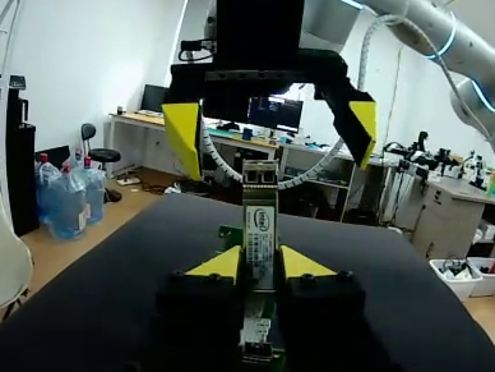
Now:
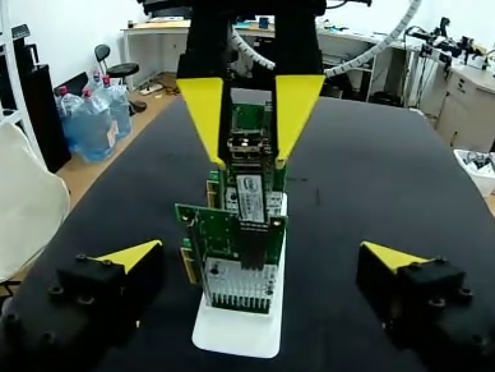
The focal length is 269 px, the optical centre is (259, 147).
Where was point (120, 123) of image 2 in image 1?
[93, 208]
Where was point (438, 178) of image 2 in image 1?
[418, 293]
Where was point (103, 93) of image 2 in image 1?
[82, 174]
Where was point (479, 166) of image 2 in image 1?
[455, 273]
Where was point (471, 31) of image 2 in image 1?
[447, 141]
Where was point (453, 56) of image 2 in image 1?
[430, 169]
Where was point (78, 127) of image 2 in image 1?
[52, 199]
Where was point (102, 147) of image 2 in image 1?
[72, 227]
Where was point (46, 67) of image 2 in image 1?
[33, 128]
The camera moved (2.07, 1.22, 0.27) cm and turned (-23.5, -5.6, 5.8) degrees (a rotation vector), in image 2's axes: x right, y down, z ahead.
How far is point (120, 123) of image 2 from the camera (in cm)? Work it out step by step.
In image 1: (93, 208)
Lens distortion: too large to triangulate
Estimated depth: about 184.2 cm
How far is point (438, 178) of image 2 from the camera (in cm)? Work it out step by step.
In image 1: (418, 293)
Lens distortion: too large to triangulate
Estimated depth: about 42.7 cm
